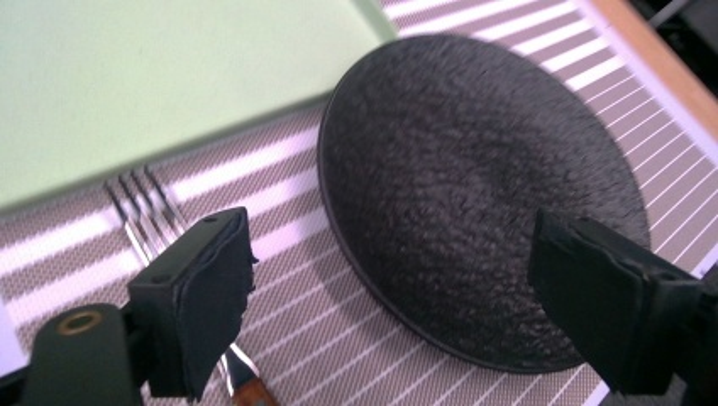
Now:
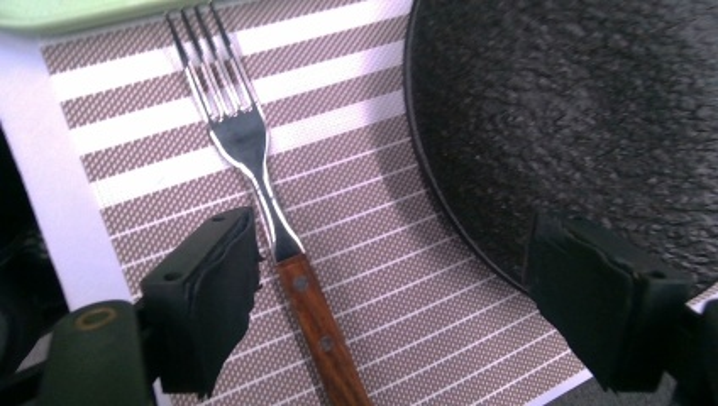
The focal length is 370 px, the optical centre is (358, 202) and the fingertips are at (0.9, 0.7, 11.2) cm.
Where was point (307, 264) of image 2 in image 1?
[263, 387]
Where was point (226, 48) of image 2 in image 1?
[162, 200]
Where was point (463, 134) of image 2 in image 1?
[384, 232]
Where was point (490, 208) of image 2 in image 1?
[424, 292]
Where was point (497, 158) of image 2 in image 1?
[419, 246]
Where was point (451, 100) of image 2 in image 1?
[367, 206]
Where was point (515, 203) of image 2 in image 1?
[446, 282]
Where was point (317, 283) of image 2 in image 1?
[277, 405]
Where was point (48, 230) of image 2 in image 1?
out of view
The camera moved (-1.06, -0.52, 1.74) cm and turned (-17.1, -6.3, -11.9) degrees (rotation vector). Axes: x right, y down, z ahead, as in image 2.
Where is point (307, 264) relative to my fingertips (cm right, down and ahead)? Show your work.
Match in image 1: (263, 387)
Lens distortion: small
Corrected for the turn = (263, 387) rotated by (17.1, 6.3, 11.9) degrees = (290, 245)
Disparity in y = 245 - 264 = -19 px
Pixels from centre = 245 - 202 = 43 px
Depth = (focal length · move down - pixels from centre · move ahead) / disparity = (370 · (-0.52) - 43 · 1.74) / (-19) = (-192.4 - 74.82) / (-19) = -267.22 / (-19) = 14.1 cm
Right of the camera = (x - centre x) · depth / focal length = (307 - 358) · 14.1 / 370 = -1.9 cm
Down from the camera = (y - centre y) · depth / focal length = (264 - 202) · 14.1 / 370 = 2.4 cm
From the fingertips = (right, down, depth) - fingertips = (-1.9, 2.4, 14.1) - (0.9, 0.7, 11.2) = (-2.8, 1.7, 2.9) cm
Between the fingers? no
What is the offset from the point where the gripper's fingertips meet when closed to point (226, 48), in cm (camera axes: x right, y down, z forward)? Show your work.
Match in image 1: (162, 200)
Lens distortion: small
Corrected for the turn = (162, 200) rotated by (17.1, 6.3, 11.9) degrees = (217, 52)
Disparity in x = 217 - 226 = -9 px, too small to triangulate
Depth by eye ≈ 15.8 cm
Right of the camera = (x - centre x) · depth / focal length = (226 - 358) · 15.8 / 370 = -5.6 cm
Down from the camera = (y - centre y) · depth / focal length = (48 - 202) · 15.8 / 370 = -6.6 cm
From the fingertips = (right, down, depth) - fingertips = (-5.6, -6.6, 15.8) - (0.9, 0.7, 11.2) = (-6.5, -7.3, 4.6) cm
Between the fingers? no
